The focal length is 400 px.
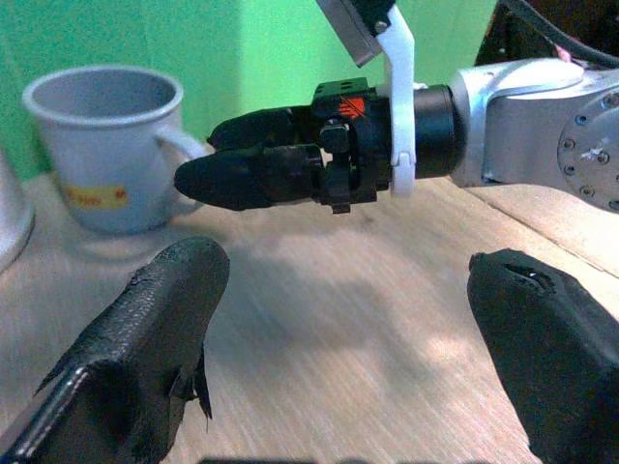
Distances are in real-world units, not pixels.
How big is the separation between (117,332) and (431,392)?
17.8 cm

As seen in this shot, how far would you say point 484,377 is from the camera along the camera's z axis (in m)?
0.21

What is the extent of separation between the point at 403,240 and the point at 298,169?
12.7cm

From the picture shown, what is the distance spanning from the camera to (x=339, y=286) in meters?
0.24

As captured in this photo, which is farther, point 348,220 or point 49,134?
point 348,220

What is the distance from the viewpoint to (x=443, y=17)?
440 millimetres

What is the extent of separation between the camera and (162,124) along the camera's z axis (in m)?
0.21

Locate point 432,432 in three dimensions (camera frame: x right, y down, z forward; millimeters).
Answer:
(57, 94, 186)

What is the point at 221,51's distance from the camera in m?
0.31

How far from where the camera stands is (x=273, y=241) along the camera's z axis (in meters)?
0.27

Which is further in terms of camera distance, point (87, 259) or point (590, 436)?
point (87, 259)

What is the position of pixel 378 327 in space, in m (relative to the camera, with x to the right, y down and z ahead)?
(0.038, 0.053, 0.226)

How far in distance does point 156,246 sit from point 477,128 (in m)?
0.20

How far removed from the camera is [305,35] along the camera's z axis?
34.4cm

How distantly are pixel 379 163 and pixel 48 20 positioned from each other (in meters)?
0.21

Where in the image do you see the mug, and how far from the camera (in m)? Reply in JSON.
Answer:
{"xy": [102, 145], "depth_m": 0.201}

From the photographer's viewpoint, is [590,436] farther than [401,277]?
No

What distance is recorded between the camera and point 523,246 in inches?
11.64
